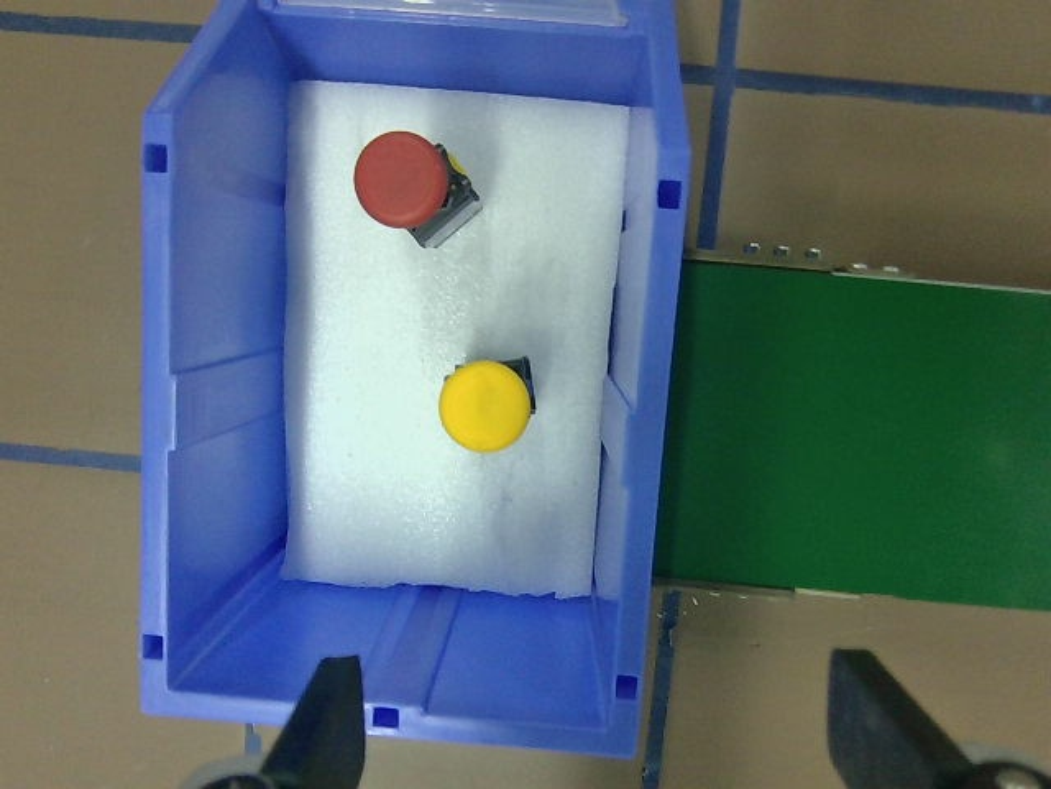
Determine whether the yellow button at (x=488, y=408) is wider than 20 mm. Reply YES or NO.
YES
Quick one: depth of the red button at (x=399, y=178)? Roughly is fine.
307 mm
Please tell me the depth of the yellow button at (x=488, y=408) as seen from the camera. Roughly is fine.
318 mm
